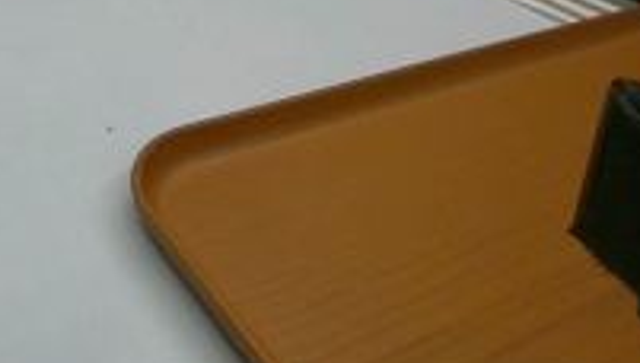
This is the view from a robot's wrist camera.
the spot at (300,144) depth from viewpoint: 27 cm
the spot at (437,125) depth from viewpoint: 30 cm
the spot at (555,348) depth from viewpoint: 21 cm
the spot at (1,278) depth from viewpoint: 19 cm
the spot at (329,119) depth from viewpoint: 29 cm
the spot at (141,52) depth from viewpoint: 32 cm
